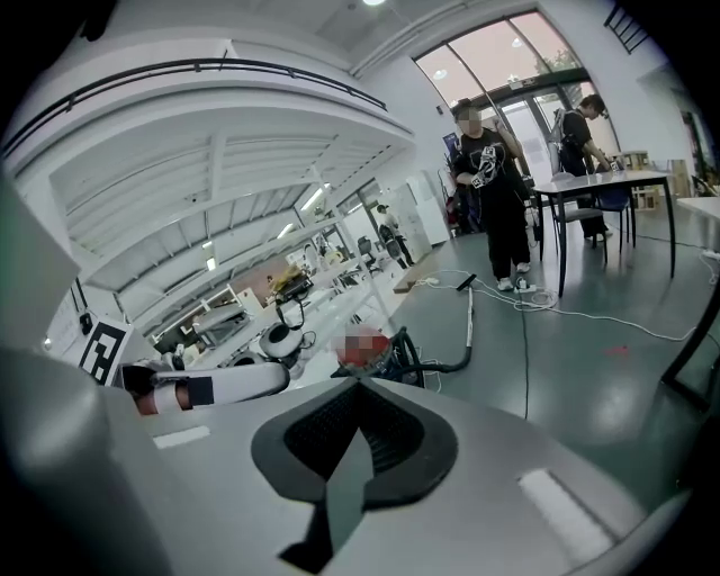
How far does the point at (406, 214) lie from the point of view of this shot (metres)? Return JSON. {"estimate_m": 4.047}
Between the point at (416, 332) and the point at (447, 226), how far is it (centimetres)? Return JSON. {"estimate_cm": 324.8}
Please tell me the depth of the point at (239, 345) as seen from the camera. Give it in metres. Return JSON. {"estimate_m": 0.946}
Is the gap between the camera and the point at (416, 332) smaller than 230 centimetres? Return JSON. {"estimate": true}
